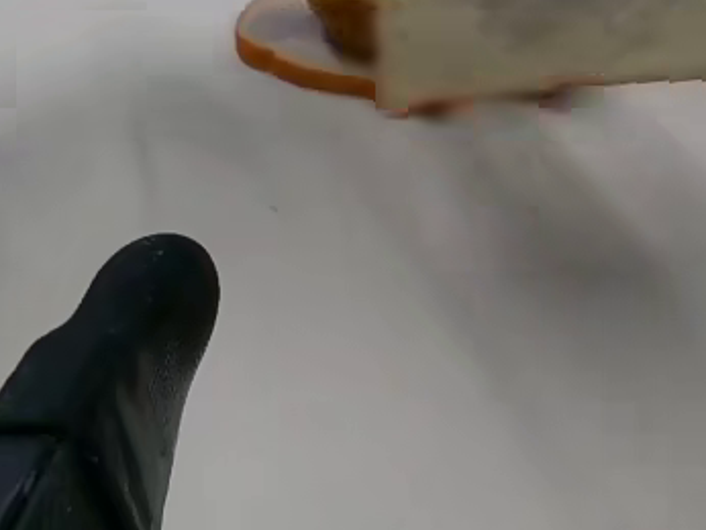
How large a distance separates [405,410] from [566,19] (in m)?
0.134

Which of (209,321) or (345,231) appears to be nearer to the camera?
(209,321)

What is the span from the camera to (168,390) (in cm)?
8.8

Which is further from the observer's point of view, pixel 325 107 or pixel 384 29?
pixel 325 107

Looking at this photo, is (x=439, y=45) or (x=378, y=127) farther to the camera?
(x=378, y=127)

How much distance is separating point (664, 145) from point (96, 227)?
0.846 feet

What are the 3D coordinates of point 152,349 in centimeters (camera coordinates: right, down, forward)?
(-2.0, 0.9, 8.3)

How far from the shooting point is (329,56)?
414 millimetres

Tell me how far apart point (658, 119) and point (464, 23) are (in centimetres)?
19.3

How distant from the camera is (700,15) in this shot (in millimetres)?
213

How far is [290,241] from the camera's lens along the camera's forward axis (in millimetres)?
337

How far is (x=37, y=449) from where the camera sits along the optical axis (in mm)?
65

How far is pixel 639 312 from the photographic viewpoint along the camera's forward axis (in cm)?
29.5

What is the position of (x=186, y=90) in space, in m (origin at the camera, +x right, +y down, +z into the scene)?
(-0.086, -0.091, 0.421)

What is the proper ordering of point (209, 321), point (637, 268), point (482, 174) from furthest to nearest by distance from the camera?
point (482, 174), point (637, 268), point (209, 321)

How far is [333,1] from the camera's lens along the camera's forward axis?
0.388 meters

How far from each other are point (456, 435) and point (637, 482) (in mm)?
58

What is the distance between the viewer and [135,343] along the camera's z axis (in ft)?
0.262

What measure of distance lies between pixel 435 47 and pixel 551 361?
0.120 metres

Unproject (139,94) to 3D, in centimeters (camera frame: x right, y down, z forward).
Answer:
(-11.1, -8.9, 42.3)

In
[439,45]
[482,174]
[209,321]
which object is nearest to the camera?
[209,321]

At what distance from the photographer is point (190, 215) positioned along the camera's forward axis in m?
0.354

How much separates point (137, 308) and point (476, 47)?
0.165 metres
